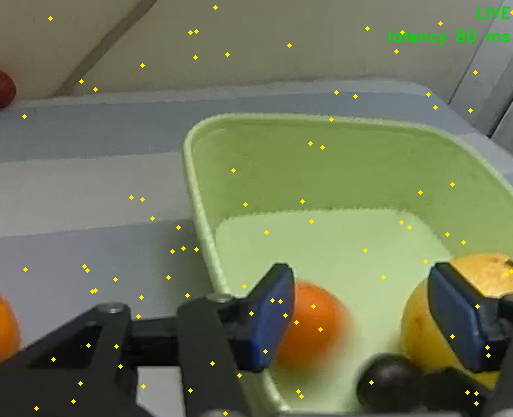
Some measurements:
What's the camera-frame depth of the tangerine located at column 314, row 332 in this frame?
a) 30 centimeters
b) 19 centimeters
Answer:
b)
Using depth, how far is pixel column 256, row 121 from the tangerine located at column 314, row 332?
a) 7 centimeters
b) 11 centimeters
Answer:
b)
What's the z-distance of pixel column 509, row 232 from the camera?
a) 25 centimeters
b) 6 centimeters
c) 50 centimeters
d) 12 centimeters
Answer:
a)
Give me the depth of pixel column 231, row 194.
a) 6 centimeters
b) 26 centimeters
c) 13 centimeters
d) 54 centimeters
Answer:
b)
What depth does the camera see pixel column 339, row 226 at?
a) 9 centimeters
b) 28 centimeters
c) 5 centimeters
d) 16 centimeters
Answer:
b)
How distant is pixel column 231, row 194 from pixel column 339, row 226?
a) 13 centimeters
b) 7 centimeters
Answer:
b)
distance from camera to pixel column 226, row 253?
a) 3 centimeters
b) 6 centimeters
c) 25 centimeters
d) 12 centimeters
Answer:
c)
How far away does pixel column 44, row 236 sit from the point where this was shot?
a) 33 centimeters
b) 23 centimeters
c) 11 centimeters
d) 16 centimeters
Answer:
b)
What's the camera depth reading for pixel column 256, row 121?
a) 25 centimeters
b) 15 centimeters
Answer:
a)
